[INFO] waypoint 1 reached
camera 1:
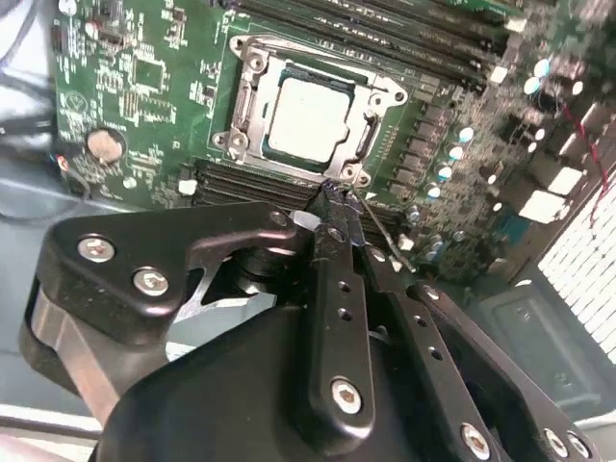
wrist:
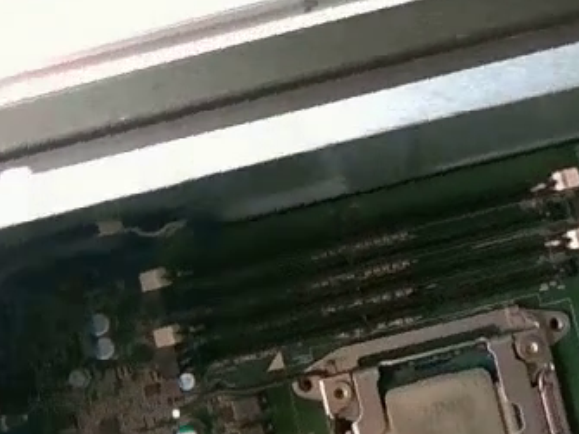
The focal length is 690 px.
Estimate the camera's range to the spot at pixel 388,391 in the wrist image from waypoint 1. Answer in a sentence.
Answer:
The distance between the lens and the spot at pixel 388,391 in the wrist image from waypoint 1 is 9.5 in.
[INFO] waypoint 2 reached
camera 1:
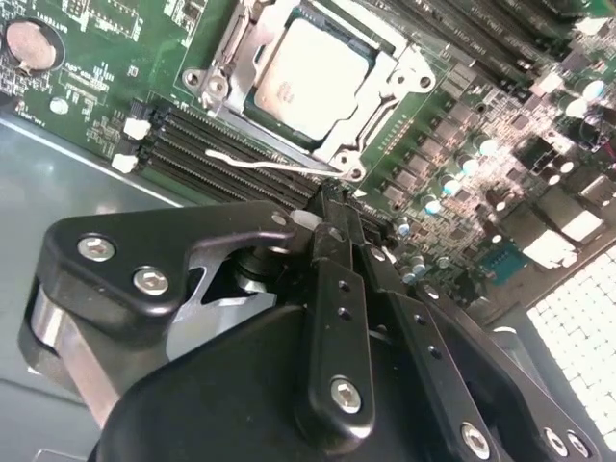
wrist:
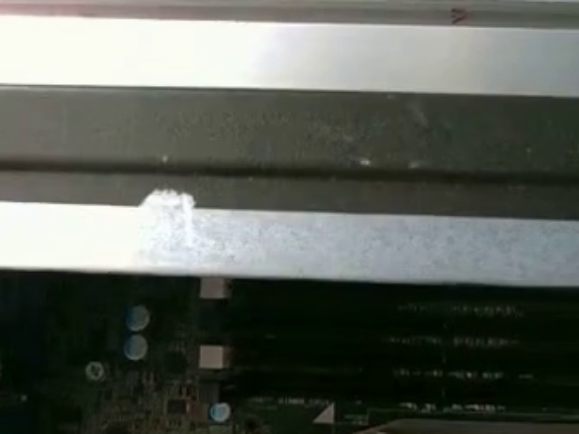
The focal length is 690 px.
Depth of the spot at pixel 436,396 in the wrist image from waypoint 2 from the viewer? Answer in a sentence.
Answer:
The spot at pixel 436,396 in the wrist image from waypoint 2 appears at a camera distance of 8.1 in.
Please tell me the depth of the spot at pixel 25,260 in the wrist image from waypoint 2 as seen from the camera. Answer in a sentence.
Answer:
Relative to the camera, the spot at pixel 25,260 in the wrist image from waypoint 2 sits at a depth of 2.9 in.
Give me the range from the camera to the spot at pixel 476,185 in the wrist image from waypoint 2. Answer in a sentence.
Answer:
From the lens, the spot at pixel 476,185 in the wrist image from waypoint 2 is about 2.6 in away.
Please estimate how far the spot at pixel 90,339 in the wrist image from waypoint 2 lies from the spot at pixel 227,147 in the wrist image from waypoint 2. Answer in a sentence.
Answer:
The segment joining the spot at pixel 90,339 in the wrist image from waypoint 2 and the spot at pixel 227,147 in the wrist image from waypoint 2 has a length of 6.8 in.
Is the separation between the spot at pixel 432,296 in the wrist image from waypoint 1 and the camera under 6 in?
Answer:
nope
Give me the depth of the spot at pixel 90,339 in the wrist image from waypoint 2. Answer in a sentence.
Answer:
Looking through the camera, the spot at pixel 90,339 in the wrist image from waypoint 2 is about 8.9 in away.
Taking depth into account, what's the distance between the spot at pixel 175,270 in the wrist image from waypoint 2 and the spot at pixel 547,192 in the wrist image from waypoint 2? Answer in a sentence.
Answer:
As the crow flies, the spot at pixel 175,270 in the wrist image from waypoint 2 to the spot at pixel 547,192 in the wrist image from waypoint 2 is 1.5 in.
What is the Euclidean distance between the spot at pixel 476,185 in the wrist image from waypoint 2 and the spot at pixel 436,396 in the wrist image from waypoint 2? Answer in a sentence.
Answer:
In the real scene, the spot at pixel 476,185 in the wrist image from waypoint 2 and the spot at pixel 436,396 in the wrist image from waypoint 2 are separated by 6.1 in, point to point.
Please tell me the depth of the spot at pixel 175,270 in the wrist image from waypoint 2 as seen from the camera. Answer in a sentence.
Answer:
Along the camera's viewing axis, the spot at pixel 175,270 in the wrist image from waypoint 2 is 2.8 in out.
